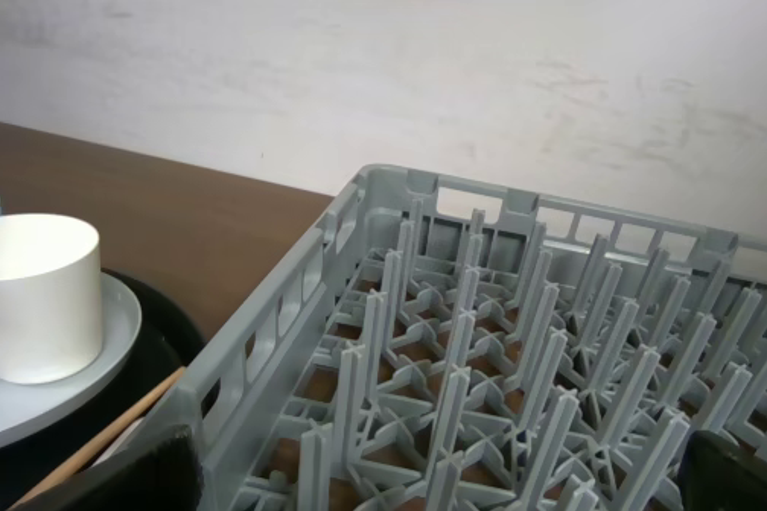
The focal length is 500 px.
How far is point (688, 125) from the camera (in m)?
0.53
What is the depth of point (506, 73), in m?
0.54
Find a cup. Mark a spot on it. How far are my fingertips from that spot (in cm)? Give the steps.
Where the fingertips would meet: pixel (432, 454), depth ≈ 9.5 cm
Cup: pixel (28, 303), depth ≈ 25.5 cm
Forward = object depth − fingertip depth = 25.5 − 9.5 = 16.0 cm
Right of the fingertips ≈ -21.1 cm
Down from the fingertips ≈ -1.9 cm
Distance = √(forward² + right² + down²) = √(16.0² + (-21.1)² + (-1.9)²) = 26.5 cm
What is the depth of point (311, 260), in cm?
31.8
